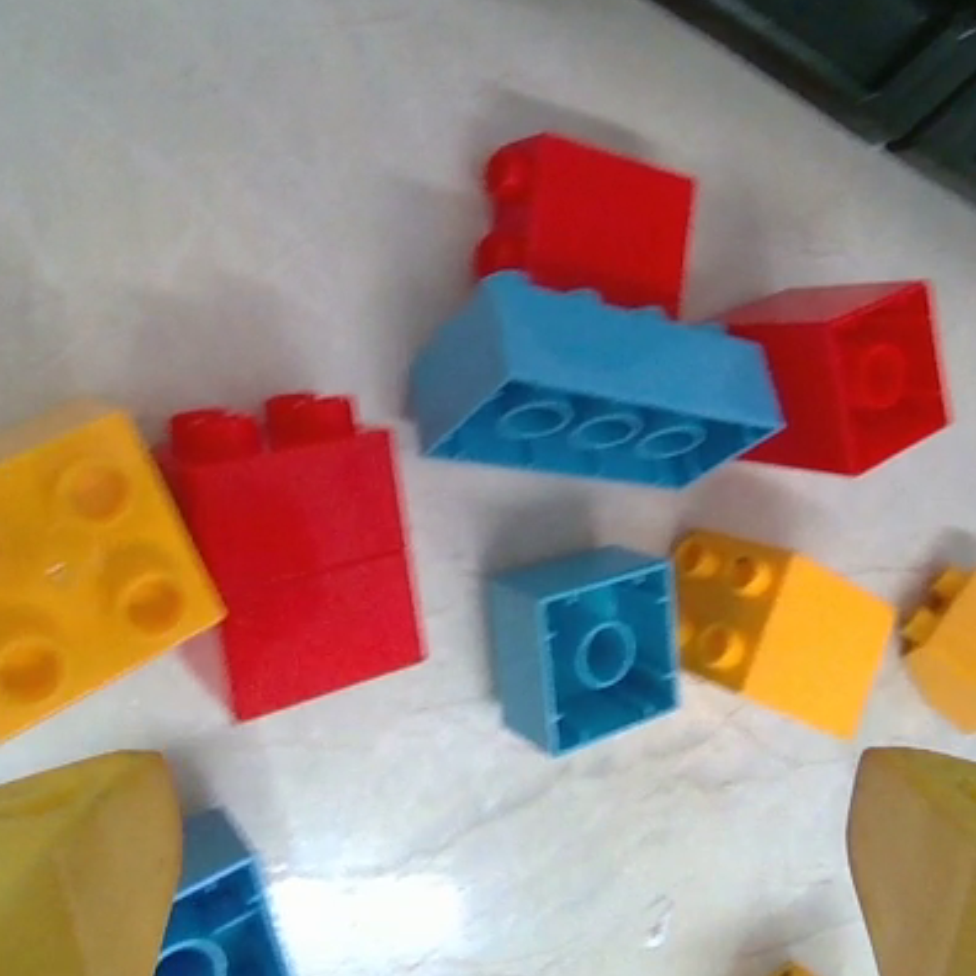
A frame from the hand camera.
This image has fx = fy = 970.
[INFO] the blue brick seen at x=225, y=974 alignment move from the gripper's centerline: 0.046 meters to the left / 0.076 meters down
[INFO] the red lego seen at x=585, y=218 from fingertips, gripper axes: 0.015 meters to the right / 0.029 meters up / 0.116 meters forward
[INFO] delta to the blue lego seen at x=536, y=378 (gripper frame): 0.005 meters to the right / 0.011 meters up / 0.078 meters forward
